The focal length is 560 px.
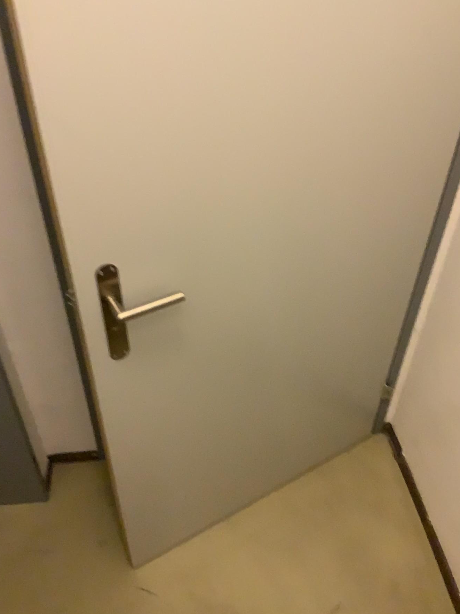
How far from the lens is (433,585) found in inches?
63.9

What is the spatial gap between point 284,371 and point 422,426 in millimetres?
539

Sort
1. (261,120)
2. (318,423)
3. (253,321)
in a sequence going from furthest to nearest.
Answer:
1. (318,423)
2. (253,321)
3. (261,120)

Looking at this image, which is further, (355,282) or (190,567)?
(190,567)

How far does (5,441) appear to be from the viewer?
5.31 feet

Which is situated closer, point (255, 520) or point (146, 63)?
point (146, 63)

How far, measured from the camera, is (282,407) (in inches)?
61.7

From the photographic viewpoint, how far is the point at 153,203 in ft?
3.09

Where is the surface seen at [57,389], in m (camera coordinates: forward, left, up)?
(1.69, 0.52, -0.25)

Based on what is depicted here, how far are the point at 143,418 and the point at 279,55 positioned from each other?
2.66 ft

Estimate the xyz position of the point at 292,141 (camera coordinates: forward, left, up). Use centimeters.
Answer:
(102, -12, 31)

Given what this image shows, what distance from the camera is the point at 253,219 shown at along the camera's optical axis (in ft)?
3.58

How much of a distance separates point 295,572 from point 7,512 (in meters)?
0.91

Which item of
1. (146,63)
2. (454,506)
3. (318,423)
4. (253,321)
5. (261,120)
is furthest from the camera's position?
(318,423)

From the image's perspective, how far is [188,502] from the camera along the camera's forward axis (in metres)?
1.61

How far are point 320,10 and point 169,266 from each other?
0.50 meters

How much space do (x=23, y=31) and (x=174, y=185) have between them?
0.33m

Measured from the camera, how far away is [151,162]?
89 cm

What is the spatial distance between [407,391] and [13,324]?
1213 millimetres

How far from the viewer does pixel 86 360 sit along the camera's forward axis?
42.7 inches

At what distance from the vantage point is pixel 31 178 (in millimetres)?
1233

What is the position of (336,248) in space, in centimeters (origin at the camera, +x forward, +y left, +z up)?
(128, -25, 13)

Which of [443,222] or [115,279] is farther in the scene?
[443,222]
